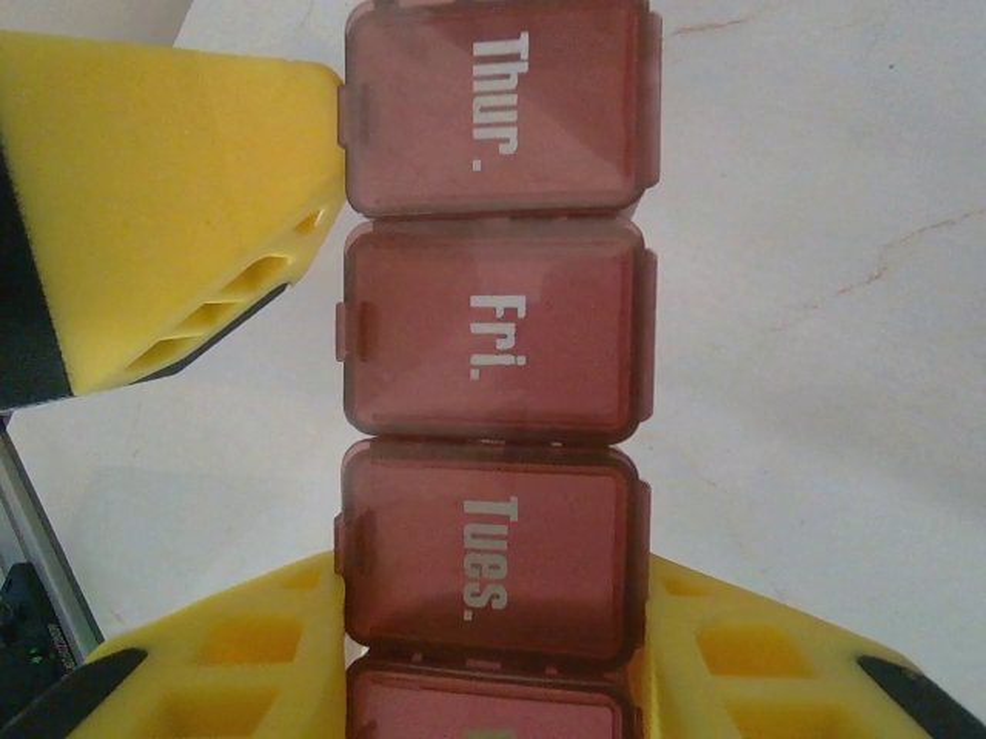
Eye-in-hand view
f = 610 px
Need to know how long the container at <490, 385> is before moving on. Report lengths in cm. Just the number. 4
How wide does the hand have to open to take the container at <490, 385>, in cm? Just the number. 3
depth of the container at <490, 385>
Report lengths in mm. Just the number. 75
